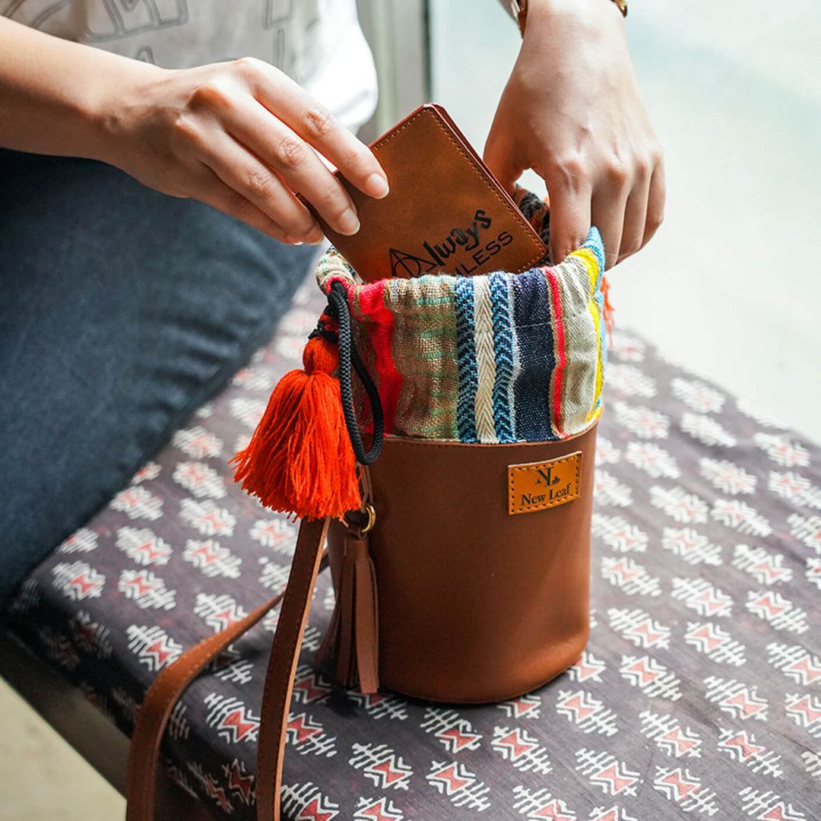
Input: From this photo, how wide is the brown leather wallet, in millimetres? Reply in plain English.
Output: Around 79 millimeters across.
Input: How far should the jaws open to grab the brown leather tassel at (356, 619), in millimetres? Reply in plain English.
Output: About 27 millimeters.
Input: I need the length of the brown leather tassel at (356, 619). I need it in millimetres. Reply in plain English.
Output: Maybe 89 millimeters.
